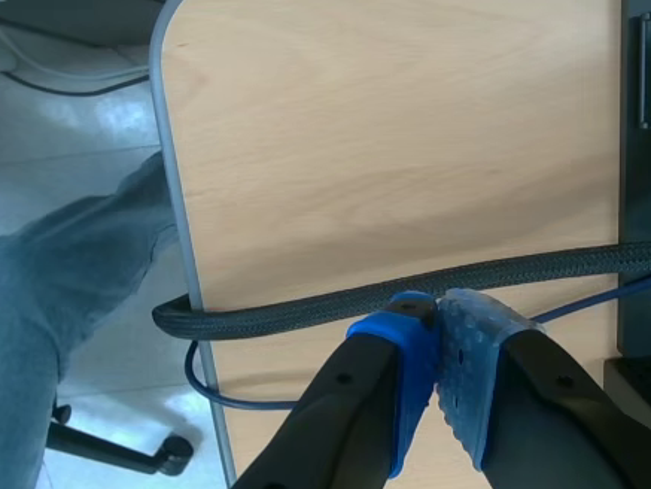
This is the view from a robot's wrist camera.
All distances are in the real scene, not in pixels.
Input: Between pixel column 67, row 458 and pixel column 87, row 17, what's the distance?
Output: 90.1 cm
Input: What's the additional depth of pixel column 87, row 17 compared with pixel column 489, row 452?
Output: 68.1 cm
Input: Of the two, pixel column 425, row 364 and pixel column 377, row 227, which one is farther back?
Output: Pixel column 377, row 227
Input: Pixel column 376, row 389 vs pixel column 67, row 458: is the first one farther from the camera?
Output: Nope
